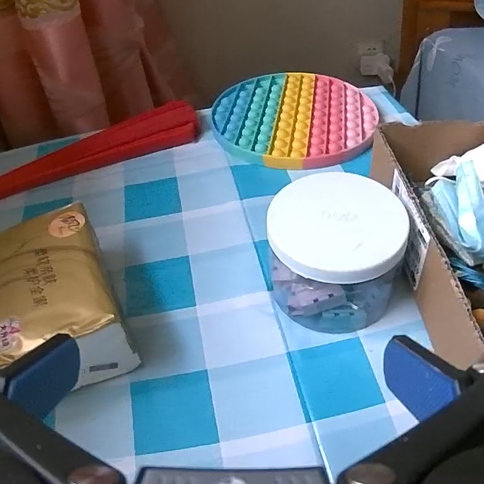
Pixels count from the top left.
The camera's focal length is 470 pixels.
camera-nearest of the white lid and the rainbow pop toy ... The white lid
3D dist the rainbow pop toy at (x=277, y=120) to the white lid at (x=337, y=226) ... 9.4 inches
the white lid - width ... 3.7 inches
